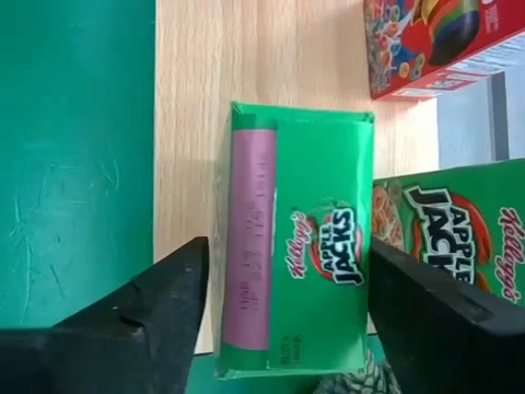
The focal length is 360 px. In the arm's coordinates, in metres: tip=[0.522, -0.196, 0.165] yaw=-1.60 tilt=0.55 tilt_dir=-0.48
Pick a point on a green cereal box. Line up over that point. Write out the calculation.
Green cereal box: pixel (293, 241)
Spot straight below the gripper: (292, 255)
Error right in the image ≈ -0.008 m
Error up in the image ≈ 0.005 m
Image right, in the arm's axes = (cos(yaw), sin(yaw)) = (cos(-1.60), sin(-1.60)) = (-0.029, -1.000)
Image up, in the arm's axes = (-sin(yaw), cos(yaw)) = (1.000, -0.029)
Move = error right * image right + error up * image up = -0.008 * (-0.029, -1.000) + 0.005 * (1.000, -0.029) = (0.005, 0.008) m
Goal = tip + move = (0.522, -0.196) + (0.005, 0.008) = (0.527, -0.188) m
Distance to move = sqrt(0.005^2 + 0.008^2) = 0.009 m
Lined up already (within 0.02 m)? 0.009 < 0.02, so yes
